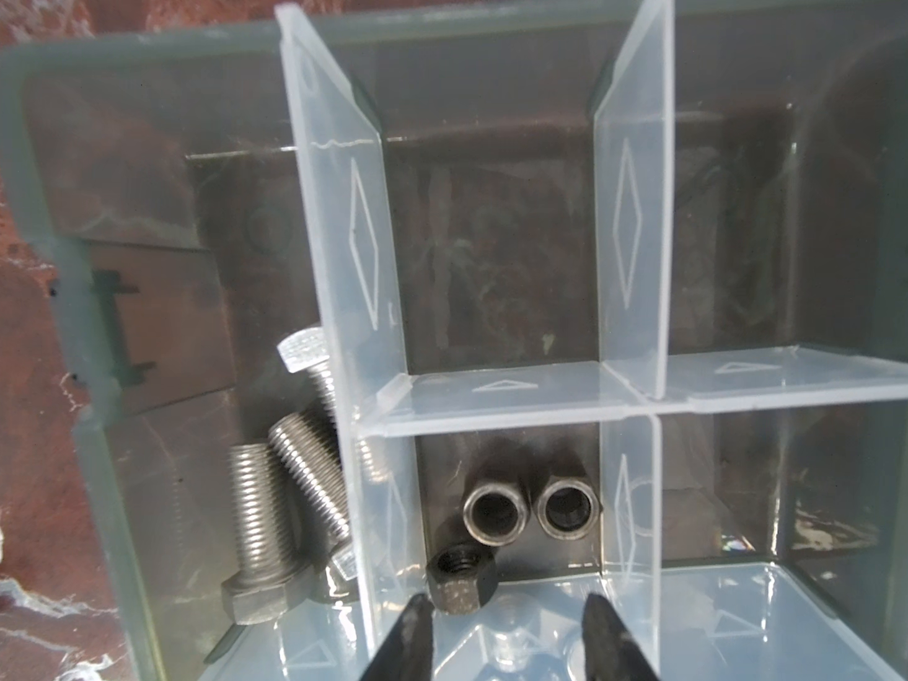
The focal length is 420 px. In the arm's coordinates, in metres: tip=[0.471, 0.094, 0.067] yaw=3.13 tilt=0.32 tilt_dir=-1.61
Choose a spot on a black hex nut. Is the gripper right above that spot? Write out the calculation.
Black hex nut: pixel (460, 579)
Spot straight below the gripper: (508, 523)
Error right in the image ≈ -0.015 m
Error up in the image ≈ -0.015 m
Image right, in the arm's axes = (cos(yaw), sin(yaw)) = (cos(3.13), sin(3.13)) = (-1.000, 0.012)
Image up, in the arm's axes = (-sin(yaw), cos(yaw)) = (-0.012, -1.000)
Move = error right × image right + error up × image up = -0.015 × (-1.000, 0.012) + (-0.015) × (-0.012, -1.000) = (0.015, 0.015) m
New position = tip + move = (0.471, 0.094) + (0.015, 0.015) = (0.486, 0.109) m
Length of the move = √(0.015² + 0.015²) = 0.021 m
Lined up (within 0.02 m)? 0.021 ≥ 0.02, so no
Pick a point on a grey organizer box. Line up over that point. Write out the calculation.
Grey organizer box: pixel (96, 451)
Spot straight below the gripper: (508, 523)
Error right in the image ≈ -0.095 m
Error up in the image ≈ 0.032 m
Image right, in the arm's axes = (cos(yaw), sin(yaw)) = (cos(3.13), sin(3.13)) = (-1.000, 0.012)
Image up, in the arm's axes = (-sin(yaw), cos(yaw)) = (-0.012, -1.000)
Move = error right × image right + error up × image up = -0.095 × (-1.000, 0.012) + 0.032 × (-0.012, -1.000) = (0.095, -0.033) m
New position = tip + move = (0.471, 0.094) + (0.095, -0.033) = (0.566, 0.061) m
Length of the move = √(0.095² + (-0.033)²) = 0.101 m
Lined up before the move (within 0.02 m)? 0.101 ≥ 0.02, so no
